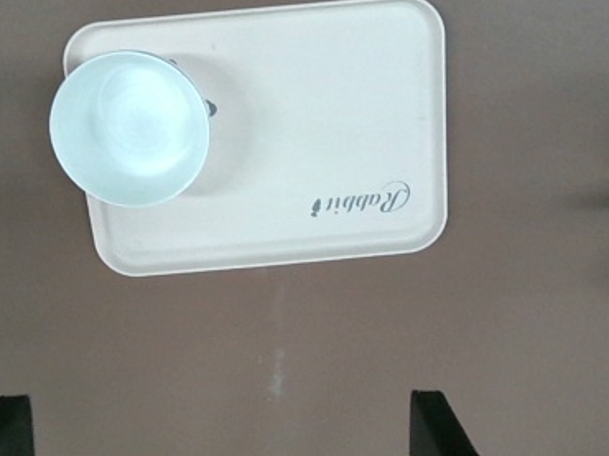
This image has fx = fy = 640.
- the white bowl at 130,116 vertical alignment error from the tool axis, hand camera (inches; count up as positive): 3
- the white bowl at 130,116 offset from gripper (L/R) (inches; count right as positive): -4
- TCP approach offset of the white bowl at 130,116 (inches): 14
